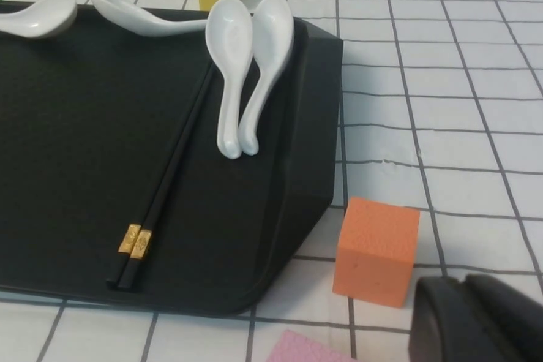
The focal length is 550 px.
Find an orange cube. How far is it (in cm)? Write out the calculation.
Pixel: (377, 241)
Endpoints: (366, 300), (386, 204)
Span in the image = sqrt((386 - 366)^2 + (300 - 204)^2) = 98 px
Physical span: about 4.9 cm
Distance = focal length * physical span / span in the image = 550 * 4.9 / 98 = 27.5 cm
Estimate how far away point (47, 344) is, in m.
0.270
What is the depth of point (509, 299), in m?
0.103
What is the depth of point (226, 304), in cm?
27.0
